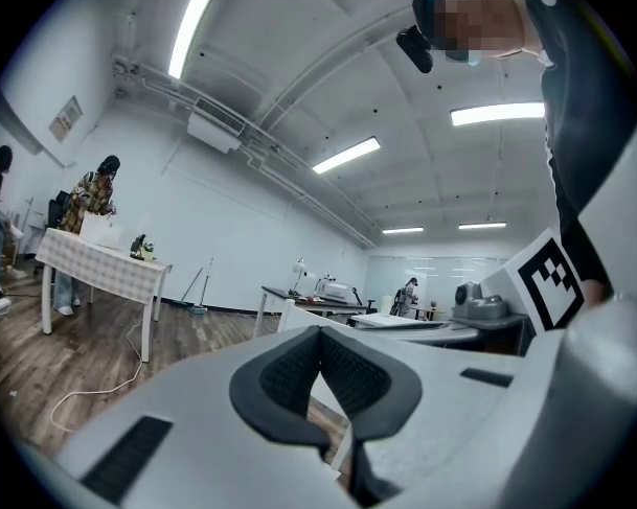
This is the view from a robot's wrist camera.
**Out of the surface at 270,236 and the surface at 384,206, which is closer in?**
the surface at 270,236

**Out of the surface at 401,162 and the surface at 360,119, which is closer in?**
the surface at 360,119

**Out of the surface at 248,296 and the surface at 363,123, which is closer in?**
the surface at 363,123

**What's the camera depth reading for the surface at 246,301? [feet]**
~10.3ft

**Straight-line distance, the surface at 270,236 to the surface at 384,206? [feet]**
~12.8ft

